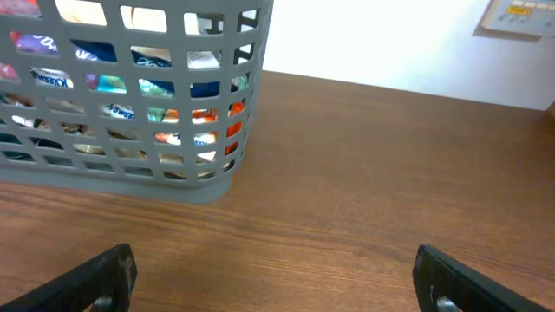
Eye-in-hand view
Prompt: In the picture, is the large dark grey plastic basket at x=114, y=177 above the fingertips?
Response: yes

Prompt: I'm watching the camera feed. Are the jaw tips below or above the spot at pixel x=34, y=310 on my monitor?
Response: above

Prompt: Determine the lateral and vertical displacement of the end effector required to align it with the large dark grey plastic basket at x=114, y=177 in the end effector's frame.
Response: 15.8 cm left, 6.2 cm down

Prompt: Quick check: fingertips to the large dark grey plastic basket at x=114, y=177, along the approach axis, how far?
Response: approximately 16.6 cm

